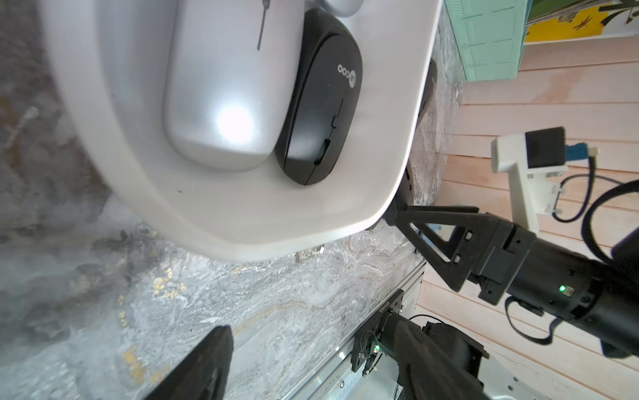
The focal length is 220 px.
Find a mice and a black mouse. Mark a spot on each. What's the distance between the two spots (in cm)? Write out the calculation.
Mice: at (236, 45), depth ≈ 8.6 cm
Black mouse: at (316, 128), depth ≈ 13.0 cm
Gap across the image ≈ 3.5 cm
Depth gap = 13.0 − 8.6 = 4.4 cm
Total distance = √(gap across the image² + depth gap²) = √(3.5² + 4.4²) = 5.6 cm
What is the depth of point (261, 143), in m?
0.11
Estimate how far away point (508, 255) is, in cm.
18.2
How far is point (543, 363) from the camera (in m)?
0.52
